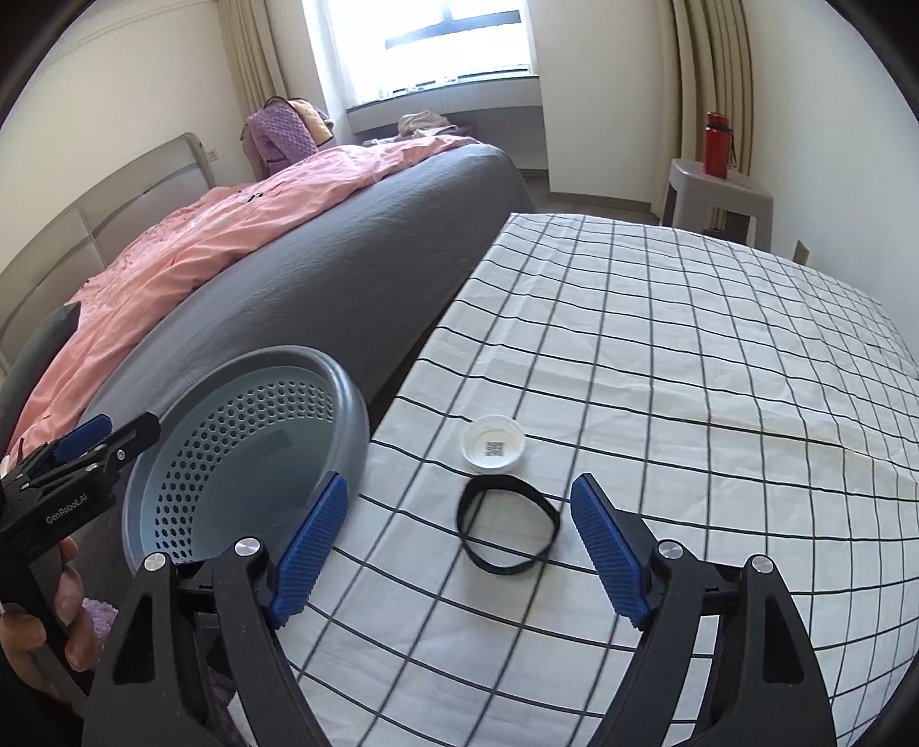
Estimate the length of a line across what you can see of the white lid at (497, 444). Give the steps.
Actual size ≈ 4.1 cm
Endpoints: (460, 444), (525, 444)
Size in the image = 525 - 460 = 65 px
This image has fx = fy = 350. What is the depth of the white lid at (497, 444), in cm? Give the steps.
Distance = focal length * actual size / size in the image = 350 * 4.1 / 65 = 22.1 cm
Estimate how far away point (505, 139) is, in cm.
192.4
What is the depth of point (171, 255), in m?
0.455
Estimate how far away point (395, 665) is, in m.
0.136
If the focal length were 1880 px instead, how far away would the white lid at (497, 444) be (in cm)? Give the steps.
Distance = focal length * actual size / size in the image = 1880 * 4.1 / 65 = 118.6 cm
